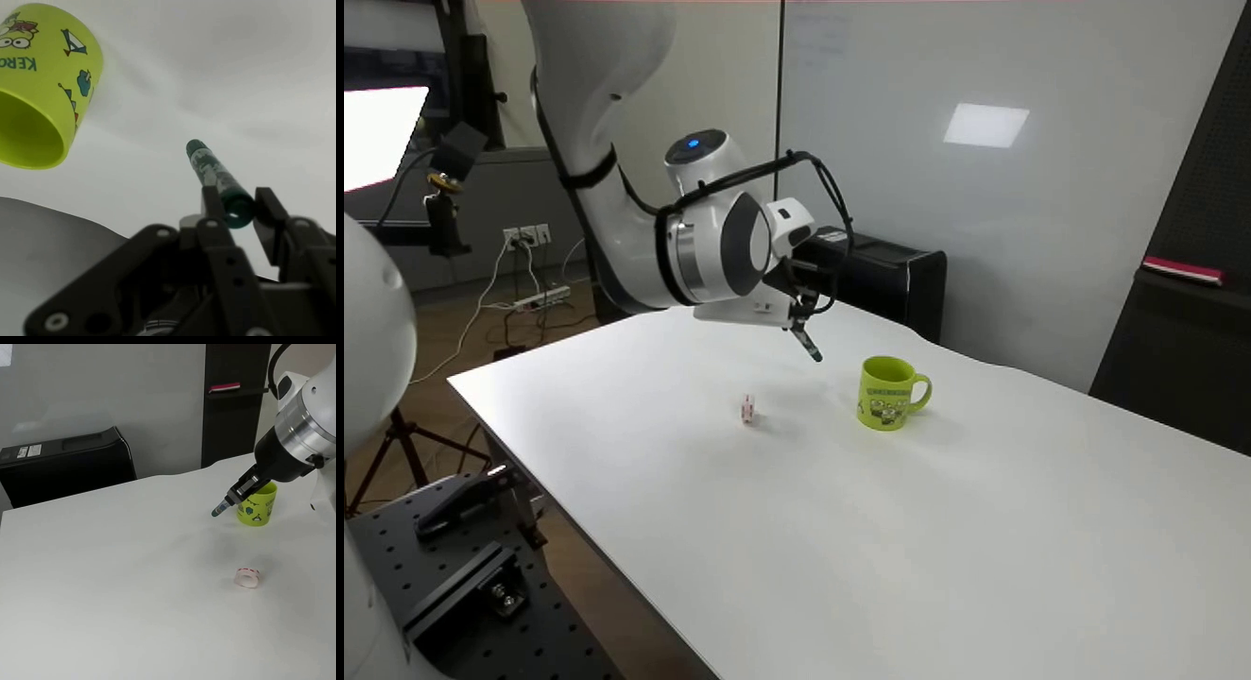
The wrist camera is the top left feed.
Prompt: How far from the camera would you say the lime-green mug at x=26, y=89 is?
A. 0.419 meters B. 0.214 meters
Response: B.

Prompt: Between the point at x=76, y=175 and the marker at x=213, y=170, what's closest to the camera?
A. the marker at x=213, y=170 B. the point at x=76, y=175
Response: A.

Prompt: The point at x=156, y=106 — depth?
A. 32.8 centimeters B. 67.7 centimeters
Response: A.

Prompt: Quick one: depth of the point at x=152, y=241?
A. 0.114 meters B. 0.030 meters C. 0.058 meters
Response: A.

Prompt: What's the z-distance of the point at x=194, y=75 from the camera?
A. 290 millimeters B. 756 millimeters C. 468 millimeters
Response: A.

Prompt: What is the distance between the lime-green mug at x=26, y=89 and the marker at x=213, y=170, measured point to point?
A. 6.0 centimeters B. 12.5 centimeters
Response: B.

